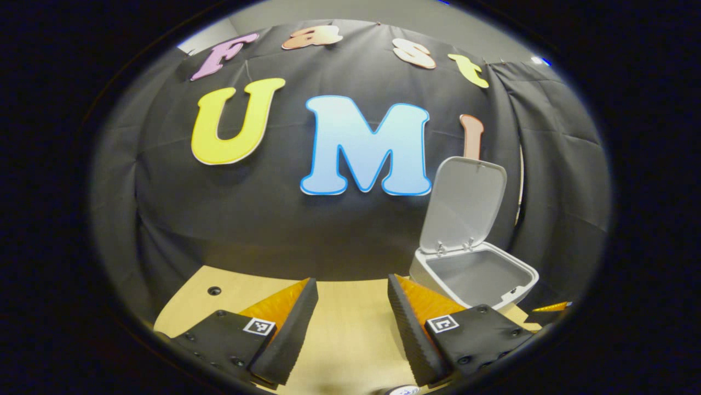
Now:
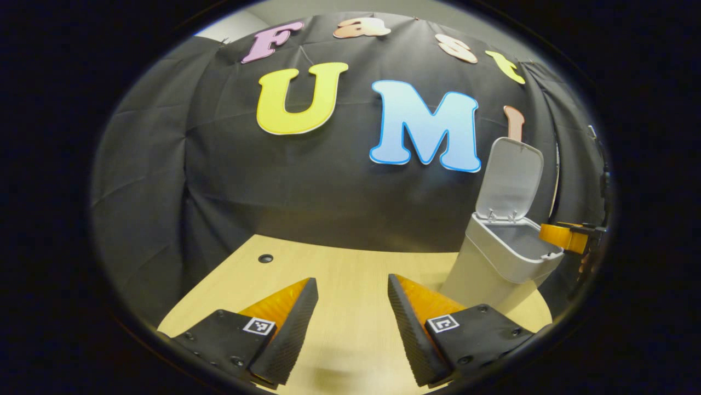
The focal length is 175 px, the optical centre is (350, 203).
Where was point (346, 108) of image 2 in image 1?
[280, 131]
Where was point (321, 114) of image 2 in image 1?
[251, 141]
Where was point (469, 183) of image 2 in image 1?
[419, 206]
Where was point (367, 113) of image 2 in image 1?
[300, 136]
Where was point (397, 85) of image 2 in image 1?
[334, 101]
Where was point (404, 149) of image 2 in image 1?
[340, 176]
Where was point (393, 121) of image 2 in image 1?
[327, 144]
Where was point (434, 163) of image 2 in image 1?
[375, 190]
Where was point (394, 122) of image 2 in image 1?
[327, 145]
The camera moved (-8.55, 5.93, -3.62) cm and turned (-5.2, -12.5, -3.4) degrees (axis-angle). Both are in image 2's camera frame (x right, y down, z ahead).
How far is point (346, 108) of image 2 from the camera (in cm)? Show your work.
Same point in image 1: (280, 131)
Lens distortion: too large to triangulate
Depth ~ 48.7 cm
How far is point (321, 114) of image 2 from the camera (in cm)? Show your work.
Same point in image 1: (251, 141)
Lens distortion: too large to triangulate
Depth ~ 49.3 cm
